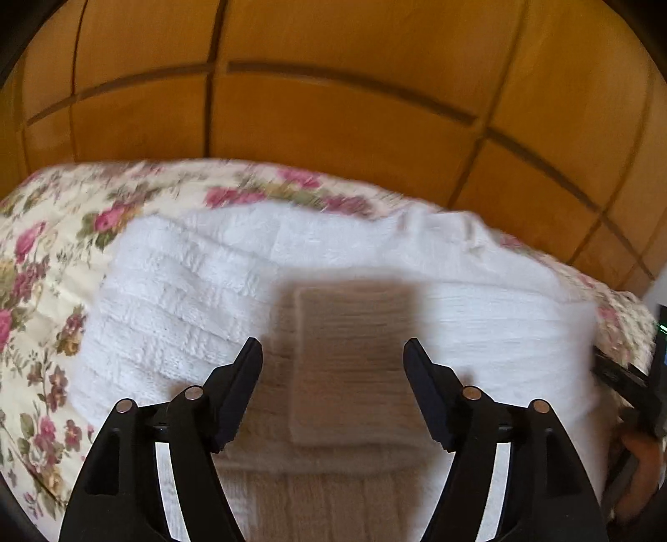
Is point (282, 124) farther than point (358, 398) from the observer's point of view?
Yes

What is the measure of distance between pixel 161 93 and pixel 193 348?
40.8 centimetres

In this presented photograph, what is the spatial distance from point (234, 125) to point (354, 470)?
1.351 feet

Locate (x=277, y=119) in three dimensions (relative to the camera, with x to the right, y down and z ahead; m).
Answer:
(-0.080, -0.223, 0.304)

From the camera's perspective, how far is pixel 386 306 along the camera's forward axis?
147mm

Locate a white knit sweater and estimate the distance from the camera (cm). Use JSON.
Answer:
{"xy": [183, 300], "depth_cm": 11.9}

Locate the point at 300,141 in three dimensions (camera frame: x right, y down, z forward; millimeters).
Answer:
(-48, -196, 328)

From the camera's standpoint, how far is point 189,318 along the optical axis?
116mm

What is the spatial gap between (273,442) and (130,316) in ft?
0.315

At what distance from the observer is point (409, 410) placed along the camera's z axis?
113mm

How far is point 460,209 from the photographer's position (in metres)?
0.377

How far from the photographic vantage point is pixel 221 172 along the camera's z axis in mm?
272

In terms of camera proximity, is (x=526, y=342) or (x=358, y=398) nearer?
(x=358, y=398)

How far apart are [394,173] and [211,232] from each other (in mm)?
286

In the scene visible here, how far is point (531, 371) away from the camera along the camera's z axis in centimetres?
13.2

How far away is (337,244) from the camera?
19.2cm

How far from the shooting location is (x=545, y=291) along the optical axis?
21.6cm

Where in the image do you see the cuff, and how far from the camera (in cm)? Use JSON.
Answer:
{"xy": [354, 358], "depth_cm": 12.7}

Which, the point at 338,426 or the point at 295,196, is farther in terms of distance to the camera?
the point at 295,196

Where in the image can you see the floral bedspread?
(45, 267)
